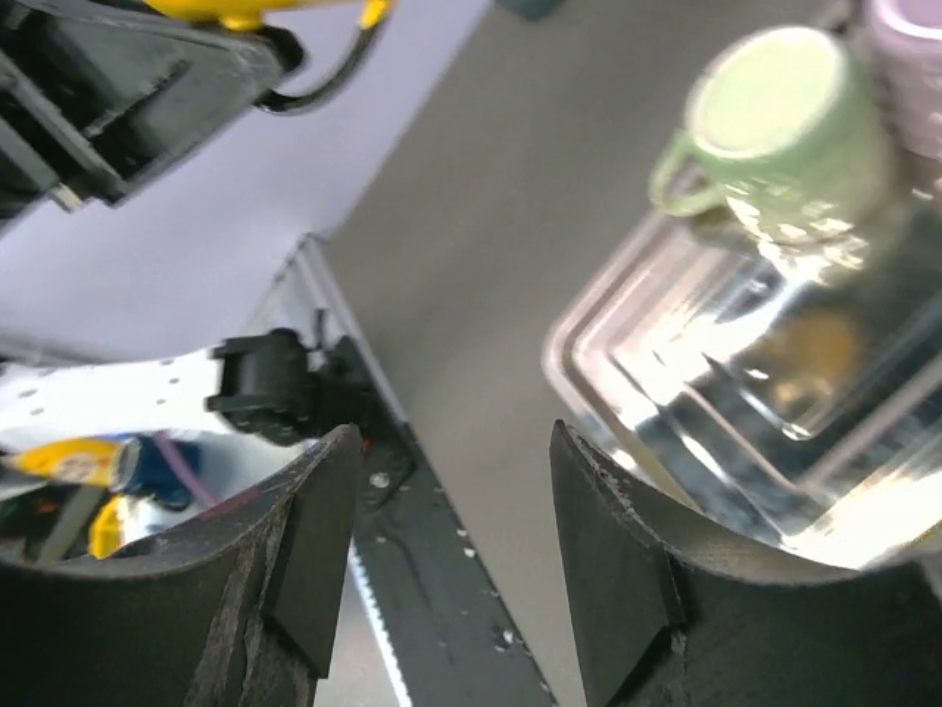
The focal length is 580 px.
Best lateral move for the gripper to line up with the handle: right.
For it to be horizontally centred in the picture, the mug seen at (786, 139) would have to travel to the left.
